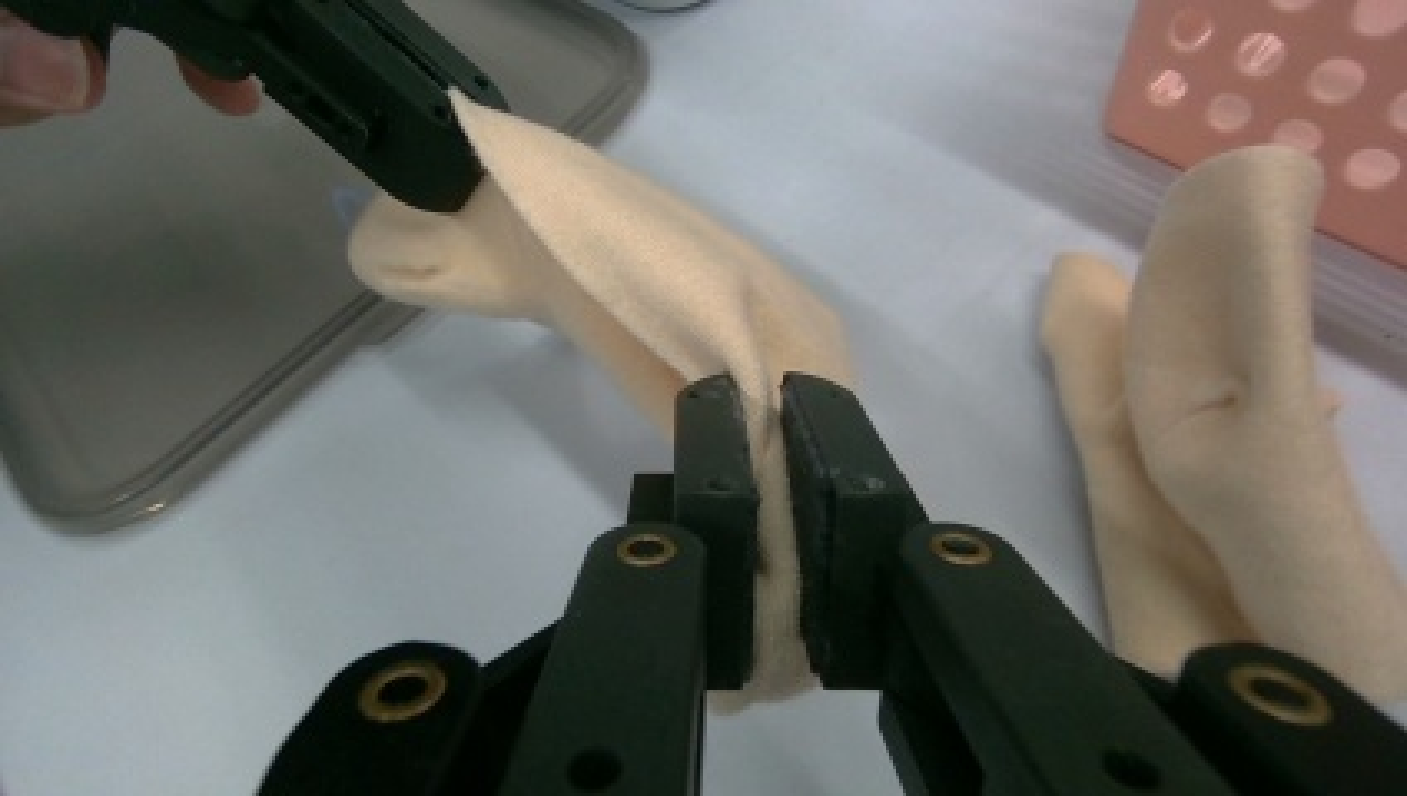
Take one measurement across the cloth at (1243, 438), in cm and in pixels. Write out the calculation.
Real size ~ 4.1 cm
Opposite edges: (1086, 471), (1330, 421)
Size in pixels = sqrt((1330 - 1086)**2 + (471 - 421)**2) = 249 px
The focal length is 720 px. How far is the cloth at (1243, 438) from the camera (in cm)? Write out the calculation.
Distance = focal length * real size / size in pixels = 720 * 4.1 / 249 = 11.9 cm
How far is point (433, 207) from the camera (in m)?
0.134
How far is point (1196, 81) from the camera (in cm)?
16.6
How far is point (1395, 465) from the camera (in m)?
0.145
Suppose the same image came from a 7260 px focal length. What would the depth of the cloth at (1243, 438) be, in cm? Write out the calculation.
Distance = focal length * real size / size in pixels = 7260 * 4.1 / 249 = 119.5 cm
